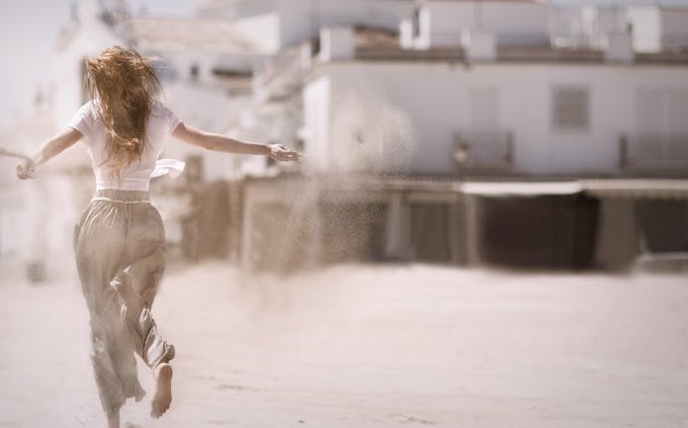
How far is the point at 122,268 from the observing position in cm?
552

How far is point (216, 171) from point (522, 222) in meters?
18.9

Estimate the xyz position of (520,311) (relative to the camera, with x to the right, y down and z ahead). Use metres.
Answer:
(2.70, 1.50, 16.79)

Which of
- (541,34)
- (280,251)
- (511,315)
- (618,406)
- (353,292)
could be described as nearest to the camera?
(618,406)

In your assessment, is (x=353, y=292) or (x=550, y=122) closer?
(x=353, y=292)

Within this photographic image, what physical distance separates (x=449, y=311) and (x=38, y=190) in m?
23.2

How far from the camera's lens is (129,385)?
5595 millimetres

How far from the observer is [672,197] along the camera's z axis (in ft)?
94.4

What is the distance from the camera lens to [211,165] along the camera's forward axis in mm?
45284

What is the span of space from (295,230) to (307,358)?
18313 millimetres

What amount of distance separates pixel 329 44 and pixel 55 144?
2679 cm

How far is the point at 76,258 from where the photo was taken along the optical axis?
5.45 m

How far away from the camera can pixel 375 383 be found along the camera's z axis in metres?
8.45

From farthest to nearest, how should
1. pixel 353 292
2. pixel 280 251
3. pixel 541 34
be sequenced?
pixel 541 34 > pixel 280 251 > pixel 353 292

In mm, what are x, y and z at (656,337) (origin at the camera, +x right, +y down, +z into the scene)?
(3589, 1418, 12633)

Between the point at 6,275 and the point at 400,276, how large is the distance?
43.5 feet

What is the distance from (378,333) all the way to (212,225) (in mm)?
19549

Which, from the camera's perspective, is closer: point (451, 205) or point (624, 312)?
point (624, 312)

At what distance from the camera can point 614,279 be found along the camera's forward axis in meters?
25.0

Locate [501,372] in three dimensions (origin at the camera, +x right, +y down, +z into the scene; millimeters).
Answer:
(1348, 1353, 9378)

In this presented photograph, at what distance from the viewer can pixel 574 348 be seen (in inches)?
454

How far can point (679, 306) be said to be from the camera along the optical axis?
1695cm

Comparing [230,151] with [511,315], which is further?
[511,315]
